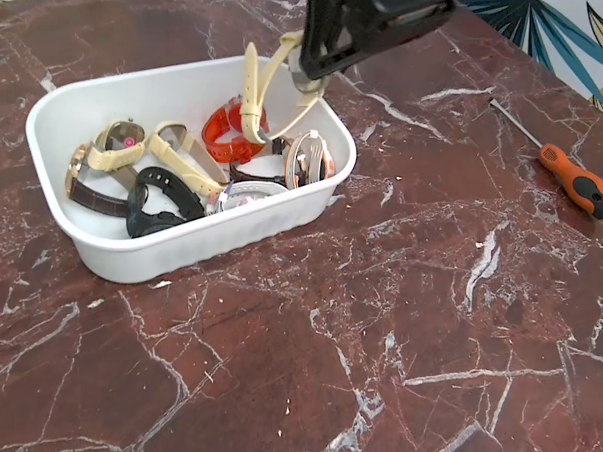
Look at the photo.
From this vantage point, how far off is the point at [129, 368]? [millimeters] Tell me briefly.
Depth: 305 mm.
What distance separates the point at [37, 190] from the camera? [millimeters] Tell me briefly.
374 mm or so.
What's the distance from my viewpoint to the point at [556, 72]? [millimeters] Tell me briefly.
I'd estimate 746 mm.
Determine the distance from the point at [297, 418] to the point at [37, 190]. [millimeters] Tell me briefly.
Somewhere around 276 mm.
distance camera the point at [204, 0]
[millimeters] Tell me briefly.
I'd estimate 612 mm.
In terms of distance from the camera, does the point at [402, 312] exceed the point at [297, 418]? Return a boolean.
True
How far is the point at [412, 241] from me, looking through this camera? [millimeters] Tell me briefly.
Its depth is about 437 mm.
